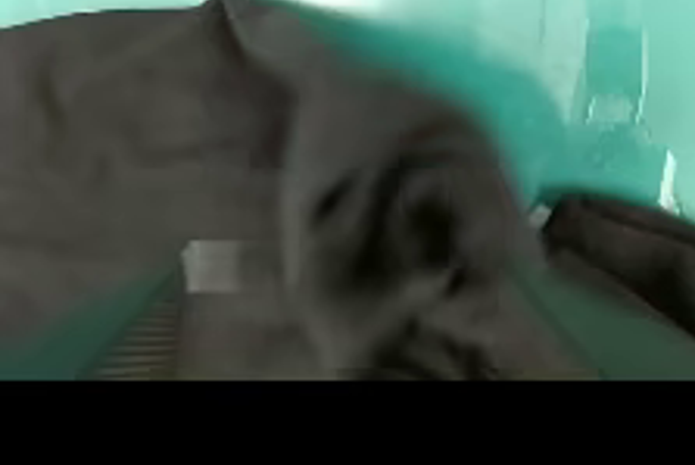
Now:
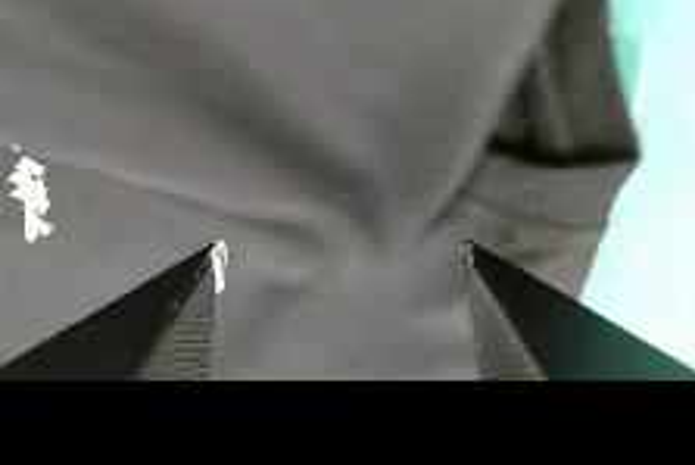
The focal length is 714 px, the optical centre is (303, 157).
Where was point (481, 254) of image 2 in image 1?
on the gripper
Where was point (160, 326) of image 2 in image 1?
on the gripper
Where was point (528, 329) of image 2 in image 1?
on the gripper
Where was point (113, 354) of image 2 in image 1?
on the gripper
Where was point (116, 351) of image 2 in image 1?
on the gripper
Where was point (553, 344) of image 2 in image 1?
on the gripper
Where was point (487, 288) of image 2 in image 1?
on the gripper
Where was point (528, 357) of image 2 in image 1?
on the gripper
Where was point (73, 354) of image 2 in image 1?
on the gripper
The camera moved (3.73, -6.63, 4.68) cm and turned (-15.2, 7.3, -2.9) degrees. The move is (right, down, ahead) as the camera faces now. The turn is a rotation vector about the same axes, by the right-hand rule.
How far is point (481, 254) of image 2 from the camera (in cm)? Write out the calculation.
Same point in image 1: it moves with the camera, so can't triangulate
Depth ≈ 15.6 cm
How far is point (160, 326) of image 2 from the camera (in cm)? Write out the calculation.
Same point in image 1: it moves with the camera, so can't triangulate
Depth ≈ 12.5 cm
